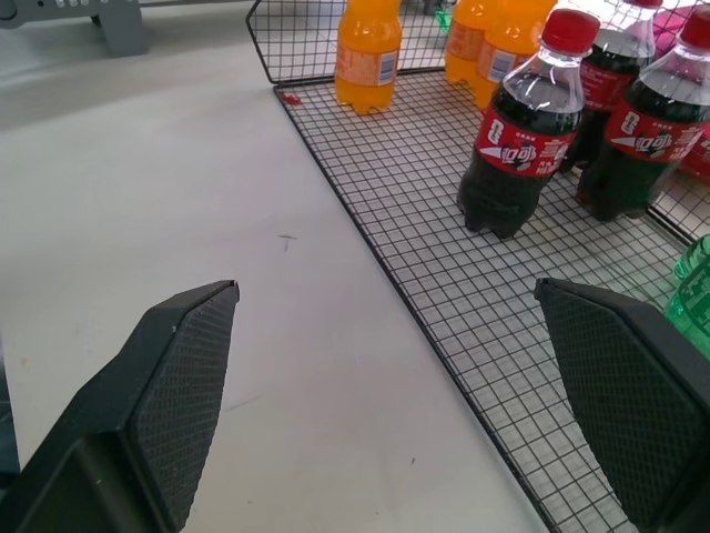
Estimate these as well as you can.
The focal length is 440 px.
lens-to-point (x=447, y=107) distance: 476 mm
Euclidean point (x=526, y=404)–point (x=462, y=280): 94 mm
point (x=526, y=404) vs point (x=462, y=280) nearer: Point (x=526, y=404)
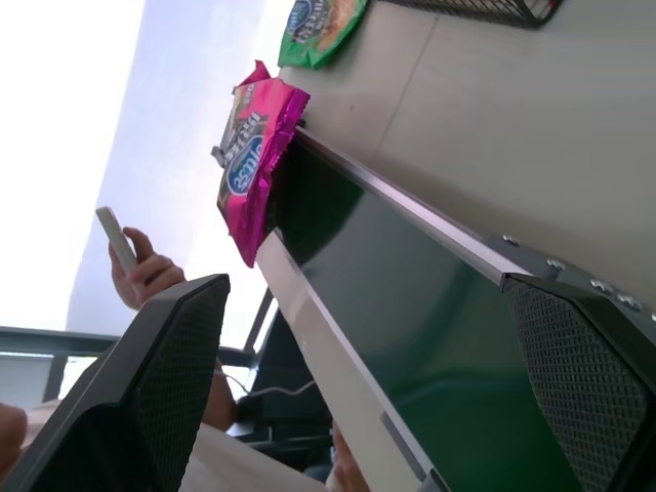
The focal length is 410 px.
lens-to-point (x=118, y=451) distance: 60 mm
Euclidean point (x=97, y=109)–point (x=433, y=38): 766 mm
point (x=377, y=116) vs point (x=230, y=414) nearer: Point (x=377, y=116)
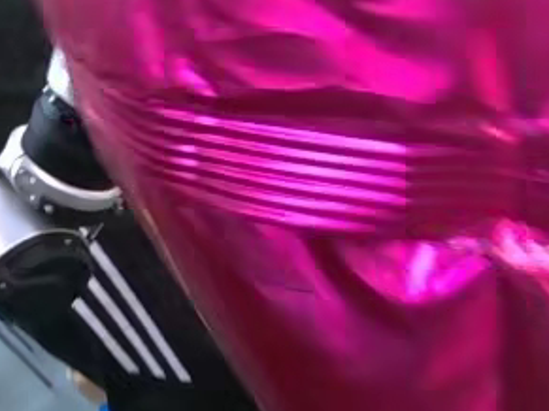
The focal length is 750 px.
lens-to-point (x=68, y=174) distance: 399 mm
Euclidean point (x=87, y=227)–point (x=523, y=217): 387 mm
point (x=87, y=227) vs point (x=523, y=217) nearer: Point (x=523, y=217)
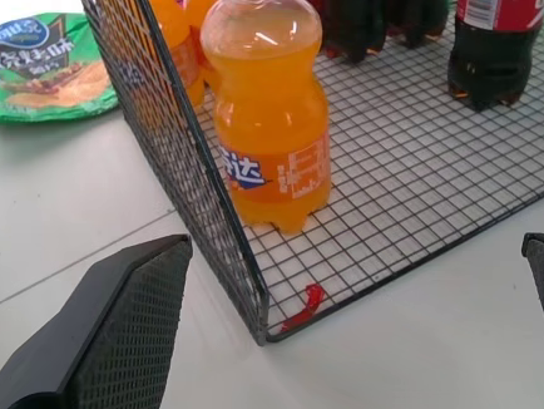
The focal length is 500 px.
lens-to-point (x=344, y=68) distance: 432 mm
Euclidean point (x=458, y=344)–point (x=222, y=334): 116 mm
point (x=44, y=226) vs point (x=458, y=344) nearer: Point (x=458, y=344)
